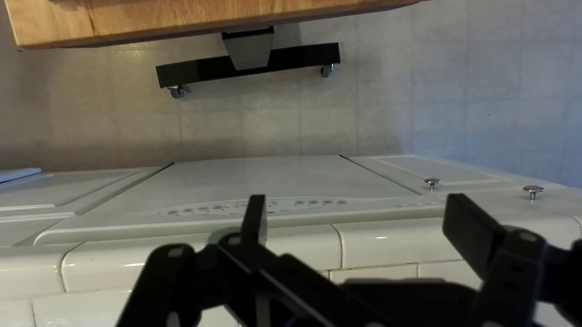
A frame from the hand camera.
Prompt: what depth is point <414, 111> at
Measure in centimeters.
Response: around 128.8cm

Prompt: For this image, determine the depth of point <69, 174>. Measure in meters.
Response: around 1.001m

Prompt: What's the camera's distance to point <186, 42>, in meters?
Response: around 1.179m

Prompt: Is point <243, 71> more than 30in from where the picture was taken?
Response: yes

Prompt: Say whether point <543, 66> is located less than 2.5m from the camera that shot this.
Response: yes

